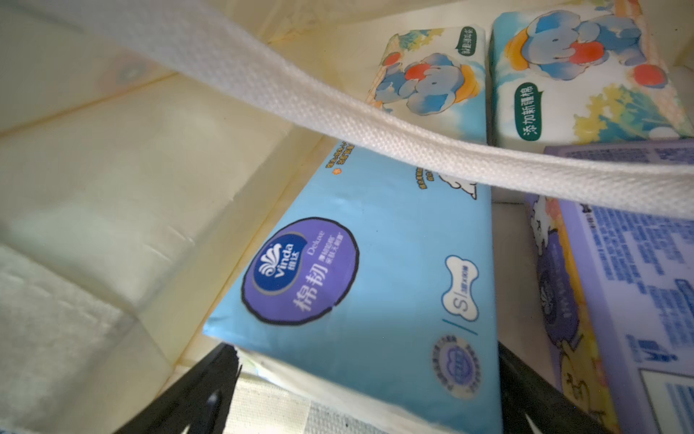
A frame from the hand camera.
[request] How far is the fingertip position from the light blue Vinda pack at 376,271, in mm? Format: JSON
[reply] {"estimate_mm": 32}
[request] Give me the fingertip distance to the purple pack at 637,263. Use mm. Format: JSON
[reply] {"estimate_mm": 103}
